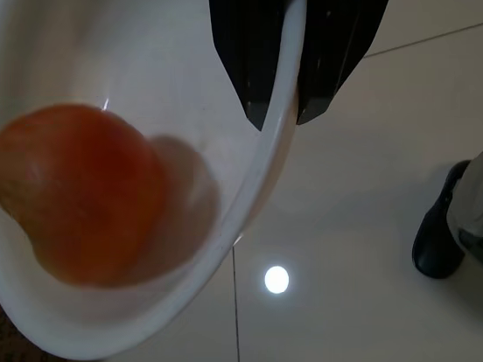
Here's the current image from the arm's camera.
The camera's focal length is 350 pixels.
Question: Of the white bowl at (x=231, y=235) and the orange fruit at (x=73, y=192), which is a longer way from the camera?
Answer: The orange fruit.

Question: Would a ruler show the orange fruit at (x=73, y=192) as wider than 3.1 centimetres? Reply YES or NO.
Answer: YES.

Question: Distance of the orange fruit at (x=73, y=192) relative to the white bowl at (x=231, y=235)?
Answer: 6.4 centimetres.

